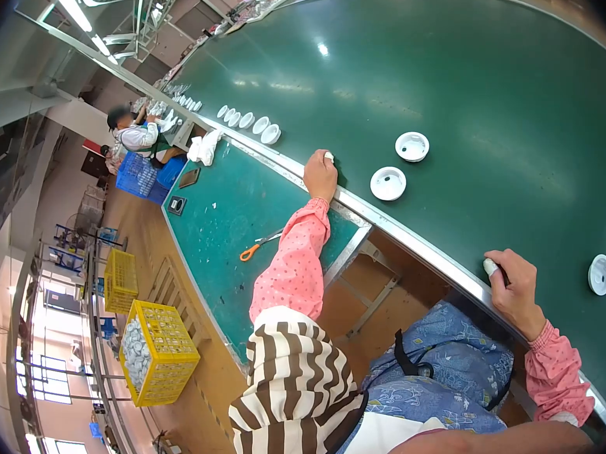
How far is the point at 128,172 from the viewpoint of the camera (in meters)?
1.990

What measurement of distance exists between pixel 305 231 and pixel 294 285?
0.368ft

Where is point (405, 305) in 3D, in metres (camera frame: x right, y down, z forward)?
(0.479, 0.367, 1.003)

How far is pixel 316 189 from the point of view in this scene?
0.511 m

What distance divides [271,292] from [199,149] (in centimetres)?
80.4

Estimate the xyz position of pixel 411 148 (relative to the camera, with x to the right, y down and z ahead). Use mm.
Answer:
(230, -168, 453)

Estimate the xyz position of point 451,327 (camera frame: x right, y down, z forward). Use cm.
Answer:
(34.8, 23.4, 44.6)

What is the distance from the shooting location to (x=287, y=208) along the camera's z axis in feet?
2.009

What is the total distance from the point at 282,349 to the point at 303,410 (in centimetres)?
8.8

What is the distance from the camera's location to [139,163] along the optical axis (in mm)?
2138

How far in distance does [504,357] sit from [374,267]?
784 mm

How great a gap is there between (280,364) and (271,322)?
69 mm

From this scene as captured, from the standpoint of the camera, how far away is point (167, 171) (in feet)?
6.096

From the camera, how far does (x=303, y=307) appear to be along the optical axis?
337mm

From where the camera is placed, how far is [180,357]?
4.451ft

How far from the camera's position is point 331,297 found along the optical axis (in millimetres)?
1126

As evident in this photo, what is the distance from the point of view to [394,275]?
3.350ft

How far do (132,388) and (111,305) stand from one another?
1710 mm
